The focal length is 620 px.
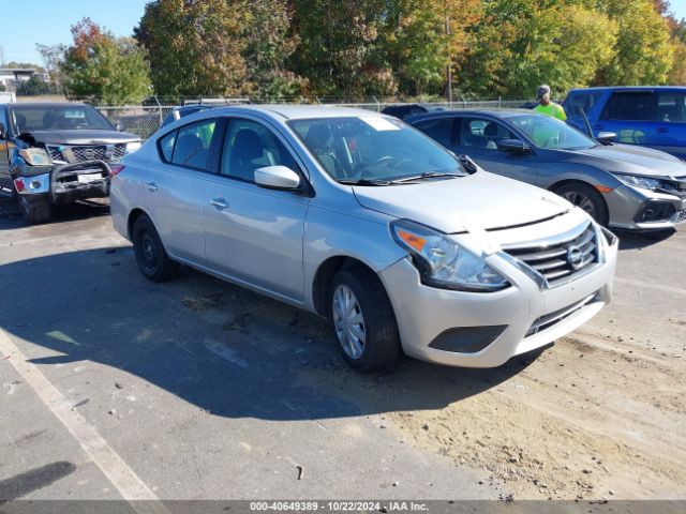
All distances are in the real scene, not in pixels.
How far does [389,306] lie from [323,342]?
1.04 metres

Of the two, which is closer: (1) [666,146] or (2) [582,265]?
(2) [582,265]

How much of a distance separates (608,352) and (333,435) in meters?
2.15

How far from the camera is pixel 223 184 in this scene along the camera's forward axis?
16.4 ft

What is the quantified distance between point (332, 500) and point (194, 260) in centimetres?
308

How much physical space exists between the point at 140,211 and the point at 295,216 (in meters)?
2.50

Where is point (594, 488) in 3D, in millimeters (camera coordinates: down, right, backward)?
(1096, 1187, -2934)

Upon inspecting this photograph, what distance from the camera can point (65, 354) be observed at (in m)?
4.58

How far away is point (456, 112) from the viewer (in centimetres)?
852

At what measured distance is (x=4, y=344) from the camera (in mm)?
4824

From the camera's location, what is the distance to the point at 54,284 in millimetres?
6309

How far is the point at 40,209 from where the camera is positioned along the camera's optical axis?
358 inches

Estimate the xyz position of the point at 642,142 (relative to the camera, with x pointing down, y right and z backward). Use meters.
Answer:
(-1.90, 4.99, -10.35)

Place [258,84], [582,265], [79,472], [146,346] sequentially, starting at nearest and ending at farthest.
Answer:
[79,472] → [582,265] → [146,346] → [258,84]

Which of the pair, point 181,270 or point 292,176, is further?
point 181,270

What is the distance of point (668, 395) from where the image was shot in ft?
12.3

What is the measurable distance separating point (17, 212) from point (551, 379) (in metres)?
9.52

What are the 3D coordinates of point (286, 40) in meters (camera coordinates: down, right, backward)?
(-8.65, -2.24, -24.75)

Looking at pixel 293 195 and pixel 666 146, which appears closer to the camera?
pixel 293 195

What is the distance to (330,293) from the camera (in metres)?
4.15

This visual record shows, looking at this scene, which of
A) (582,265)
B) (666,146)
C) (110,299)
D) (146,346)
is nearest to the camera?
(582,265)

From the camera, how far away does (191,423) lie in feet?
11.8

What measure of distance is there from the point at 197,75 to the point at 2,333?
18.9 metres
